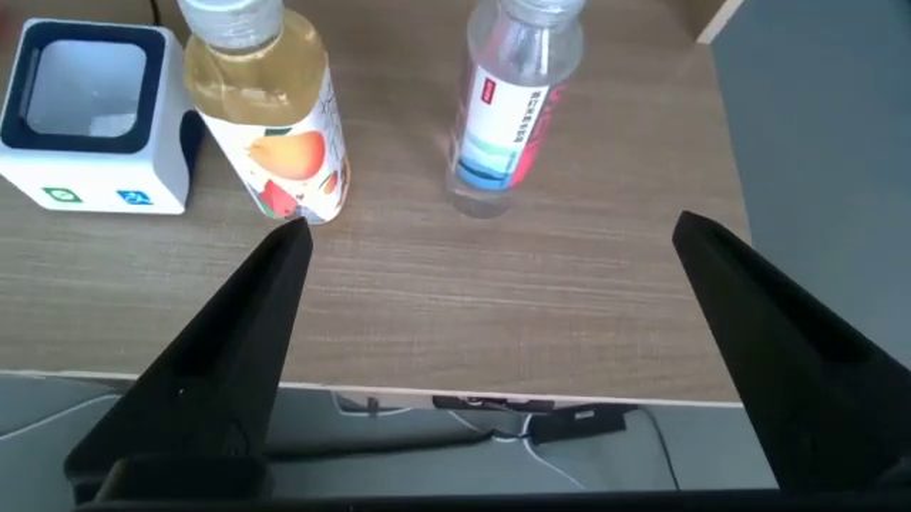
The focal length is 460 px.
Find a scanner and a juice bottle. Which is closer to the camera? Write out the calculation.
Scanner: at (93, 114), depth ≈ 28.7 cm
Juice bottle: at (271, 121), depth ≈ 22.0 cm
Compare the depths: 22.0 < 28.7
Answer: juice bottle
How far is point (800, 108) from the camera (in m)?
1.335
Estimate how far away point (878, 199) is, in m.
1.260
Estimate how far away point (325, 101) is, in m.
0.239
